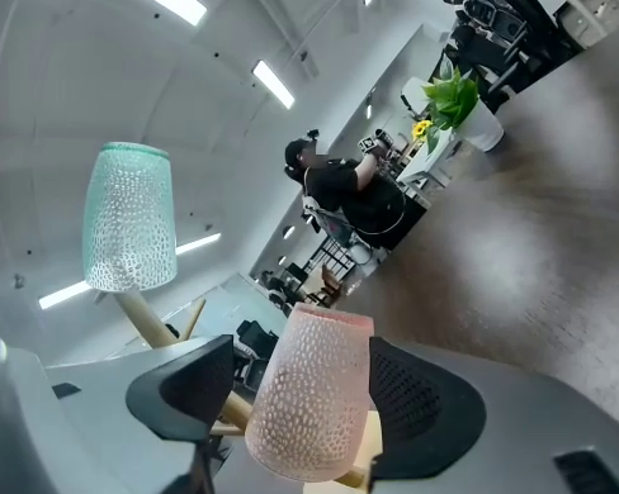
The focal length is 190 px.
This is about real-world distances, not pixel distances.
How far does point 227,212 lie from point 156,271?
509.6 centimetres

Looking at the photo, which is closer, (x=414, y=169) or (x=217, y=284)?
(x=414, y=169)

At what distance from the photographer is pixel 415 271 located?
0.367 m

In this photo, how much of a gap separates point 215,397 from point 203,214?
478.9cm

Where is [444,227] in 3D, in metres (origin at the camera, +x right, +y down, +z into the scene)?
(0.292, -0.041, 0.367)

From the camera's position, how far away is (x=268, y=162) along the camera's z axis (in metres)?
4.147

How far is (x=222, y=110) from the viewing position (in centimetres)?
261.4

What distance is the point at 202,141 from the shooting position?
2.740 metres

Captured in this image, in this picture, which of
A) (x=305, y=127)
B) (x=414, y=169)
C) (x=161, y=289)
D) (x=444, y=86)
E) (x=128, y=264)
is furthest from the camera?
(x=305, y=127)

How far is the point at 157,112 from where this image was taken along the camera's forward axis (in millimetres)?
1763

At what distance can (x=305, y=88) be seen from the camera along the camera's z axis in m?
3.472

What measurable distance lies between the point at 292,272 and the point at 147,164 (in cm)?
356.0

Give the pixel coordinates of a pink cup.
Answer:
(312, 389)

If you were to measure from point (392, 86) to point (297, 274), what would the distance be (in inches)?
230.07

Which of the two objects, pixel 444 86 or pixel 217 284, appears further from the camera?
pixel 217 284

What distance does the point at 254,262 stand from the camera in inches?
200.21

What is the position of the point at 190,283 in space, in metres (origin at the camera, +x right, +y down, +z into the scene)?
(-2.577, 0.801, 3.730)

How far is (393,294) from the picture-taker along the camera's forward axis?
1.264ft
